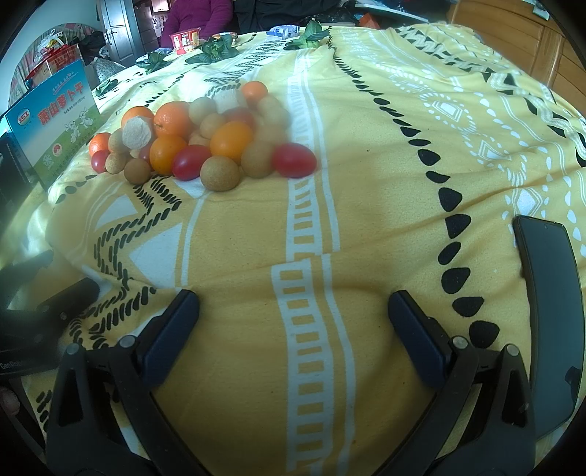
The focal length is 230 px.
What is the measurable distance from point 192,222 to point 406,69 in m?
0.43

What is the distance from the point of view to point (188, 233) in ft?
0.38

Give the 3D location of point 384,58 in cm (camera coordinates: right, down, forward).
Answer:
(22.2, -40.4, 36.9)

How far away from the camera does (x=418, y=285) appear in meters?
0.09

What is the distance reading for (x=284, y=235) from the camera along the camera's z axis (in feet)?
0.37

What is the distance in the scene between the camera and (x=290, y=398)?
2.64 inches

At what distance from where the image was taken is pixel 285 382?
2.80 inches

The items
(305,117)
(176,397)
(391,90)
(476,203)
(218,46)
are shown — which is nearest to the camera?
(176,397)

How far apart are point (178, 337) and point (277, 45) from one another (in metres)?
0.73

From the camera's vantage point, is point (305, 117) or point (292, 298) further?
point (305, 117)

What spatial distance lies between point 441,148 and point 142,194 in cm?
22.6

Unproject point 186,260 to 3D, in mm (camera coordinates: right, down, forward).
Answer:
(-53, 14, 108)

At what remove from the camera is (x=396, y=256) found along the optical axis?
96 millimetres

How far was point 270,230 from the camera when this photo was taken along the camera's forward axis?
0.375 feet

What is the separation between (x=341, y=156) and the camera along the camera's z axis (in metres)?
0.14

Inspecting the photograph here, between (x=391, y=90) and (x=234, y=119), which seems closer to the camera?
(x=234, y=119)

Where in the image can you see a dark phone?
(549, 293)

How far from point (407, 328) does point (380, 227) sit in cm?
5.0
